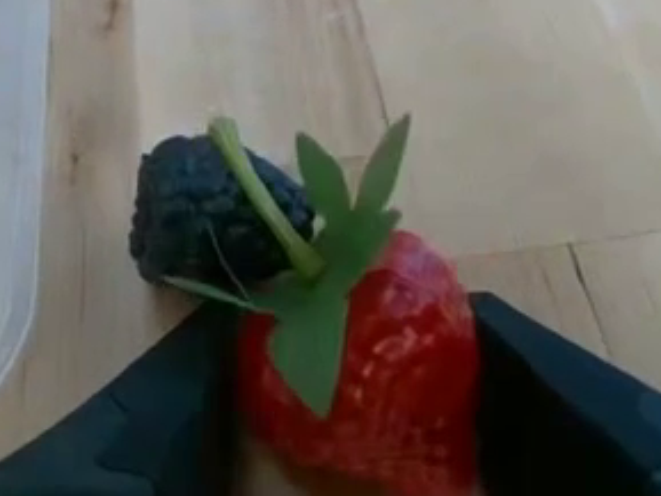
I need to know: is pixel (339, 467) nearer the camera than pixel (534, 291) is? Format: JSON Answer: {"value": true}
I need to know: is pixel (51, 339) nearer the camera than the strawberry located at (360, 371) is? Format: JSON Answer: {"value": false}
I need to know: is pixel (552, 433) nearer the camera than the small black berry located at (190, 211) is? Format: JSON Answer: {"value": true}
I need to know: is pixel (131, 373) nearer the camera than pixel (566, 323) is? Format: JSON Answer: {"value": true}
